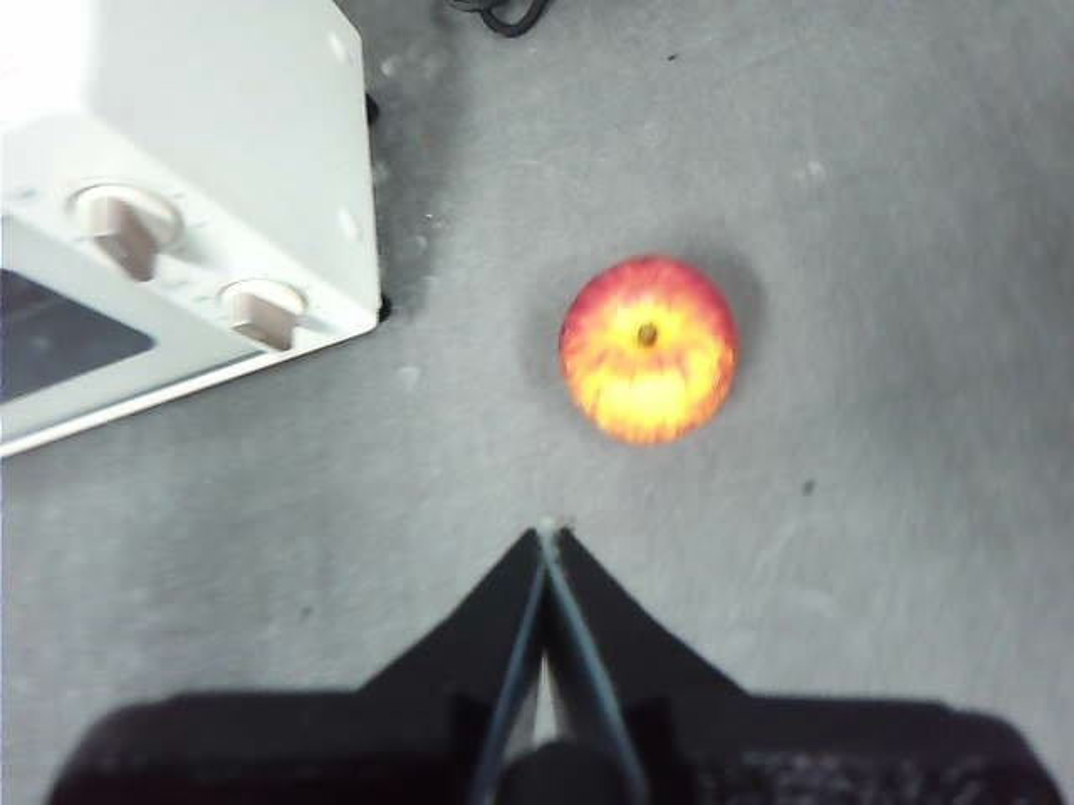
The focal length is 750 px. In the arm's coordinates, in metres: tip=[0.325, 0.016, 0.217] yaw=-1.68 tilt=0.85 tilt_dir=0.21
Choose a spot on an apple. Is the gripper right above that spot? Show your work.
Apple: pixel (650, 349)
Where the gripper would land: (712, 657)
Gap right in the image ≈ -0.006 m
Gap up in the image ≈ 0.108 m
Image right, in the arm's axes = (cos(yaw), sin(yaw)) = (cos(-1.68), sin(-1.68)) = (-0.109, -0.994)
Image up, in the arm's axes = (-sin(yaw), cos(yaw)) = (0.994, -0.109)
Move = gap right × image right + gap up × image up = -0.006 × (-0.109, -0.994) + 0.108 × (0.994, -0.109) = (0.108, -0.006) m
New position = tip + move = (0.325, 0.016) + (0.108, -0.006) = (0.433, 0.010) m
Distance to move = √(0.108² + (-0.006)²) = 0.108 m
Lined up (within 0.02 m)? 0.108 ≥ 0.02, so no
